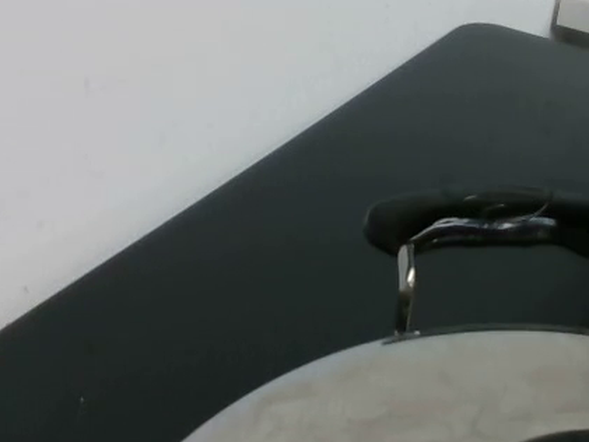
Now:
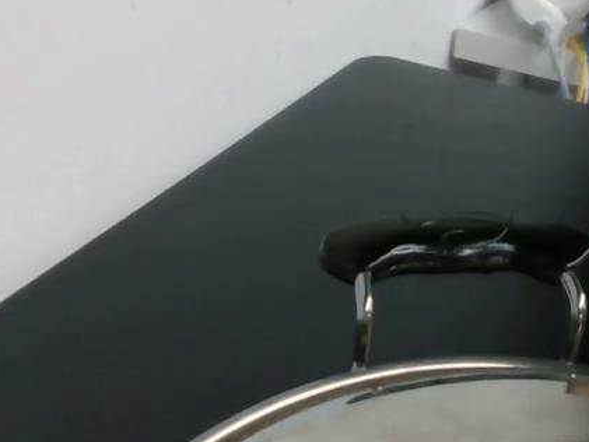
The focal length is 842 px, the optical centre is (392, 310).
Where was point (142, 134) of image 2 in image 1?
[259, 99]
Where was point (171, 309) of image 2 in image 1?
[281, 269]
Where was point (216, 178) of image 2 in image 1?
[325, 144]
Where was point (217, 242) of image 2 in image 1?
[325, 207]
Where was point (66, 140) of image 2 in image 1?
[192, 103]
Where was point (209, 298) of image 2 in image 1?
[317, 261]
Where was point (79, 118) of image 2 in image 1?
[204, 82]
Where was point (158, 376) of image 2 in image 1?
[270, 332]
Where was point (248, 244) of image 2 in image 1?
[354, 210]
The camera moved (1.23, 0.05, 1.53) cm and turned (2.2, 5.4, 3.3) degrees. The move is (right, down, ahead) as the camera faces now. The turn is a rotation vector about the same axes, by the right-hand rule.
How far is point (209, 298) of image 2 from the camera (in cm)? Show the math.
Match in image 1: (317, 261)
Lens distortion: small
With the camera's turn undone = (317, 261) rotated by (-2.2, -5.4, -3.3) degrees = (234, 300)
Parallax in x = 234 - 209 = 25 px
Pixels from centre = 234 - 392 = -158 px
Depth = (focal length · move right - pixels from centre · move ahead) / parallax = (842 · 1.23 - (-158) · 1.53) / 25 = (1035.66 - (-241.74)) / 25 = 1277.4 / 25 = 51.1 cm
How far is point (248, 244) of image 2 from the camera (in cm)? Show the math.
Match in image 1: (354, 210)
Lens distortion: small
With the camera's turn undone = (354, 210) rotated by (-2.2, -5.4, -3.3) degrees = (269, 247)
Parallax in x = 269 - 248 = 21 px
Pixels from centre = 269 - 392 = -123 px
Depth = (focal length · move right - pixels from centre · move ahead) / parallax = (842 · 1.23 - (-123) · 1.53) / 21 = (1035.66 - (-188.19)) / 21 = 1223.85 / 21 = 58.3 cm
